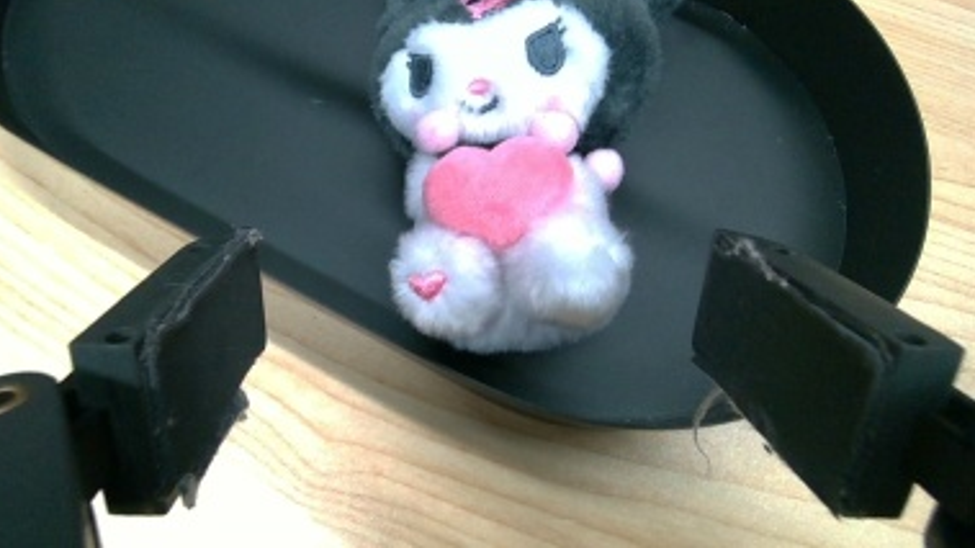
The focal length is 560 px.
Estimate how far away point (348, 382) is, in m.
0.15
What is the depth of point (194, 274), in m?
0.08
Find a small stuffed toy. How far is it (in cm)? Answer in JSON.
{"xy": [505, 150], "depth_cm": 11.8}
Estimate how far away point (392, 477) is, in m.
0.15
